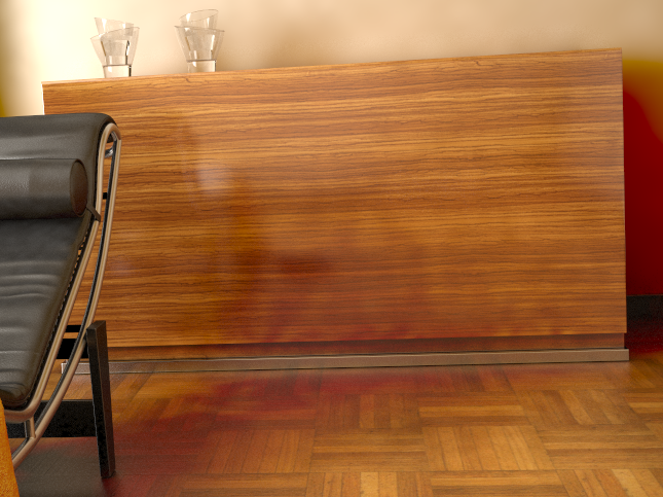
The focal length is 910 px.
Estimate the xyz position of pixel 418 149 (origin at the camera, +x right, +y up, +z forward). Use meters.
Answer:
(0.25, 0.28, 2.62)

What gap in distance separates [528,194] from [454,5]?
75cm

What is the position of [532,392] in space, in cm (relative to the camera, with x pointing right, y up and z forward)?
(53, -38, 247)

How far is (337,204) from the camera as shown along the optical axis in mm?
2655

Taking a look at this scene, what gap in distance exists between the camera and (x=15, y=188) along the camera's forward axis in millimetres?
1903

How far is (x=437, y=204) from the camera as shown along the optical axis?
2.64 metres

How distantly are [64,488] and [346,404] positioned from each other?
30.6 inches

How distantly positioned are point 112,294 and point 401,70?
1.09 meters

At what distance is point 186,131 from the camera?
2.63m

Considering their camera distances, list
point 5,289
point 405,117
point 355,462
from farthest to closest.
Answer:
point 405,117, point 355,462, point 5,289

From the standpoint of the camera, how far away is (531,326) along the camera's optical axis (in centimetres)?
269

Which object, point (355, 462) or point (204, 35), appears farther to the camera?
point (204, 35)

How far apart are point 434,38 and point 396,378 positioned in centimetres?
113

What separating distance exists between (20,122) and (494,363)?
4.94ft

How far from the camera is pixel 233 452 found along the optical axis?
2125 mm

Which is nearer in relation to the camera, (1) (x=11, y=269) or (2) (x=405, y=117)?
(1) (x=11, y=269)

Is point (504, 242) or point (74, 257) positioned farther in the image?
point (504, 242)

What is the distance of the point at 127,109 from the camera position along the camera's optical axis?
263cm

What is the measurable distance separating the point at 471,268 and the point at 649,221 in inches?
30.3

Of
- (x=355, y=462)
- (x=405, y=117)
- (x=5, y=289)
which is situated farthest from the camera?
(x=405, y=117)

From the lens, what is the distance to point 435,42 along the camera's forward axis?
9.84 feet

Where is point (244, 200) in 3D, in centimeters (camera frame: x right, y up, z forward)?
(-26, 14, 266)

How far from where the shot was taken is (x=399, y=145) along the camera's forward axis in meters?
2.62
